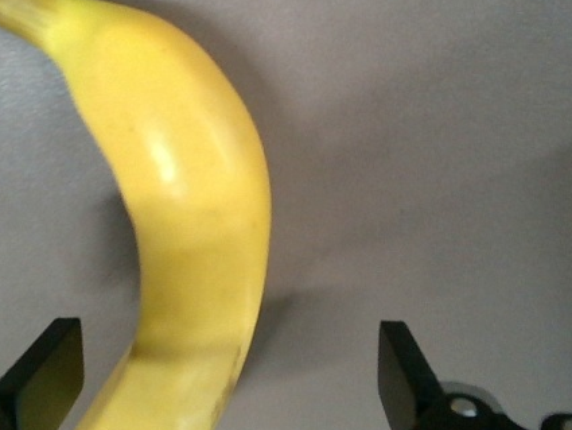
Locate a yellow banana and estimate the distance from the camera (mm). <185, 202>, 130 millimetres
